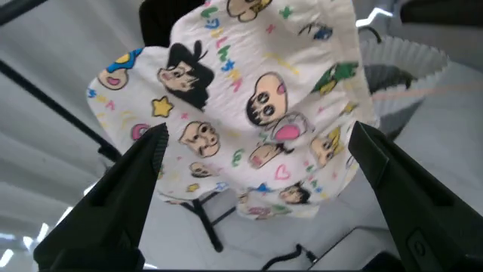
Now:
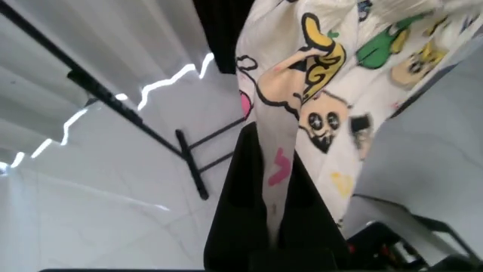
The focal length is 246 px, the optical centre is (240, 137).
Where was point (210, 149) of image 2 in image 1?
[220, 202]
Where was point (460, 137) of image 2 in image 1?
[451, 162]
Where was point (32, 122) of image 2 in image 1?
[57, 195]
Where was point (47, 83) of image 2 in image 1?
[72, 158]
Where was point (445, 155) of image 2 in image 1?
[441, 180]
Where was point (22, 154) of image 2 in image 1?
[46, 226]
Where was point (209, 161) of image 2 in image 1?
[219, 213]
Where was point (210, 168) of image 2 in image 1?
[221, 220]
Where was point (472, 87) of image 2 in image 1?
[449, 115]
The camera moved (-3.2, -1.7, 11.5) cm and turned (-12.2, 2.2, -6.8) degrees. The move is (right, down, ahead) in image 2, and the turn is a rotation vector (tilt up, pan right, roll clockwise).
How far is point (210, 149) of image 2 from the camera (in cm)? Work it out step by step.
In image 1: (220, 202)
Lens distortion: small
Without the rotation = (220, 202) rotated by (12.2, -2.2, 6.8) degrees = (207, 145)
Shift in y = 145 − 149 = -4 px, too small to triangulate
Depth by eye ≈ 124.6 cm
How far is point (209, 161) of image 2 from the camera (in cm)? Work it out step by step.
In image 1: (219, 213)
Lens distortion: small
Without the rotation = (219, 213) rotated by (12.2, -2.2, 6.8) degrees = (205, 155)
Shift in y = 155 − 161 = -6 px, too small to triangulate
Depth by eye ≈ 122.4 cm
